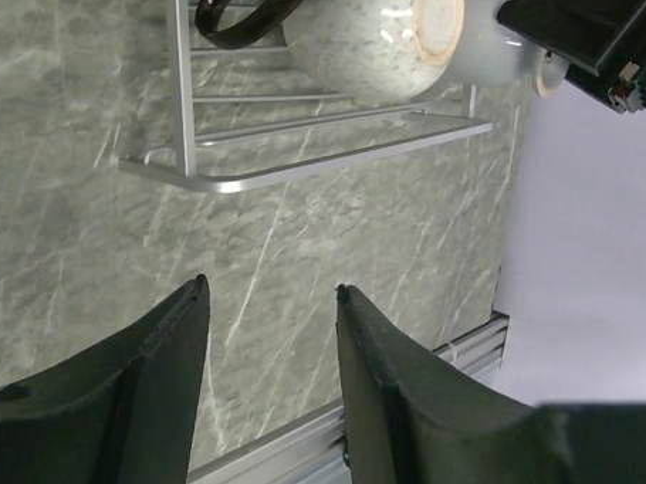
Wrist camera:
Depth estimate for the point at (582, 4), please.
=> 0.327 m.
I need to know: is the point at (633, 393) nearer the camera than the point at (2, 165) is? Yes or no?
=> No.
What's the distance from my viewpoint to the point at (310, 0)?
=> 0.299 m.
